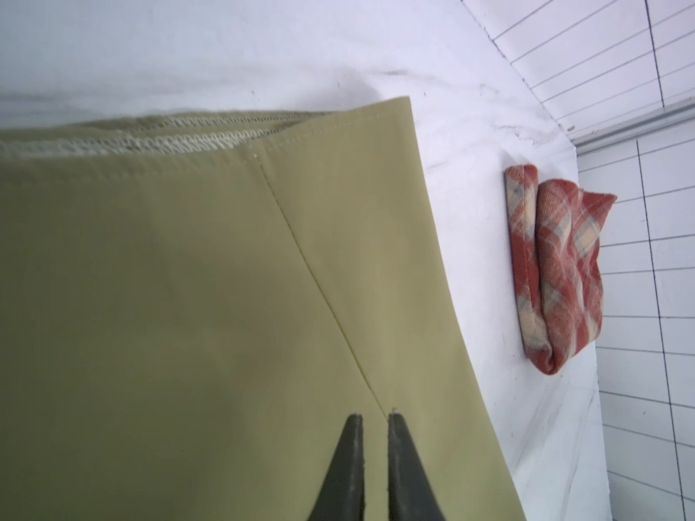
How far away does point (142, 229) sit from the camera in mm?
99

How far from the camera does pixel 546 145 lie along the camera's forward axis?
441mm

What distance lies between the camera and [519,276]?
1.001ft

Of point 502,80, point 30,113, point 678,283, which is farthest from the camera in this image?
point 678,283

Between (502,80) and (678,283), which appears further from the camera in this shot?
(678,283)

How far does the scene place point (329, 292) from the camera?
139mm

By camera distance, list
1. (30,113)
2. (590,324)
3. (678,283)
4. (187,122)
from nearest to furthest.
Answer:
(30,113) < (187,122) < (590,324) < (678,283)

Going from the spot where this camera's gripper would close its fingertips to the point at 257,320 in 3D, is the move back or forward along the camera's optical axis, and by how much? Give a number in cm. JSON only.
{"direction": "forward", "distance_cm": 2.6}

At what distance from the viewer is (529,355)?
304 mm

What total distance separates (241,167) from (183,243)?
37 mm

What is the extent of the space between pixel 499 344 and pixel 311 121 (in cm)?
25.7

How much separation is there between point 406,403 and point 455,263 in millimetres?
120

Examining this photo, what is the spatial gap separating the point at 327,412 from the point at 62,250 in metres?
0.110

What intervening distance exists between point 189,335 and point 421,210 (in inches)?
6.00

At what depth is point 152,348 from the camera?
0.099 meters

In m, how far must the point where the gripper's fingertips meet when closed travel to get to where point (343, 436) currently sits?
0.015

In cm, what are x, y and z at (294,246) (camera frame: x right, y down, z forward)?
(-2.3, -0.6, 13.0)

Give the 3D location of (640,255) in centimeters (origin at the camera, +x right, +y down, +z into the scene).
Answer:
(57.1, -0.9, 53.3)

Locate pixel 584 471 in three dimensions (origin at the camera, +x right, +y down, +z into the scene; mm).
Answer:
(361, 301, 420)

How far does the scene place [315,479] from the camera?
0.130m

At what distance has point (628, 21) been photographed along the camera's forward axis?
1.122ft

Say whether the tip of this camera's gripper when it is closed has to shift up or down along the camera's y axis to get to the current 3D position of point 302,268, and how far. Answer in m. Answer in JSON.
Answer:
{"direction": "up", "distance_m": 0.047}

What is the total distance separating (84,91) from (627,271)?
30.95 inches

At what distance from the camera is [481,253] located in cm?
27.3

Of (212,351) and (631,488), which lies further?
(631,488)

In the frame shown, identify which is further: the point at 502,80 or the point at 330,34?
the point at 502,80

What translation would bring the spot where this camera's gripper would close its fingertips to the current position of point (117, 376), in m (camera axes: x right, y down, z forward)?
(-0.076, -0.017, -0.001)
